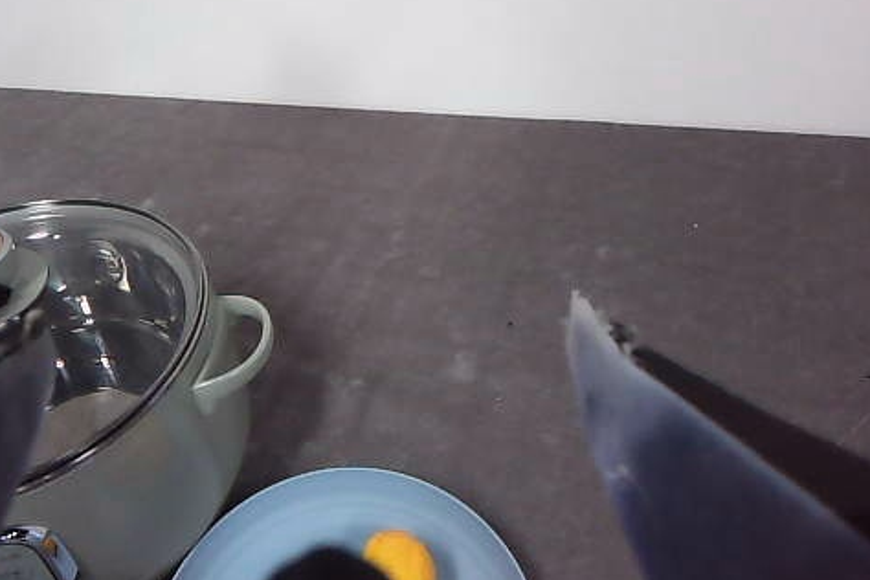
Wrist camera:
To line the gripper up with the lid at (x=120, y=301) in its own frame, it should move 13 centimeters left and 21 centimeters down.
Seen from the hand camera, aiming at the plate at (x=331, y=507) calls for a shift down.
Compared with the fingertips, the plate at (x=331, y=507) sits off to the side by 1 centimeter right.
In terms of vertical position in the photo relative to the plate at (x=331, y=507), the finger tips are further up.
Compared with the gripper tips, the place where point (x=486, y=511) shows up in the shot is lower.
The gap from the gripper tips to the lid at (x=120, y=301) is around 44 centimeters.
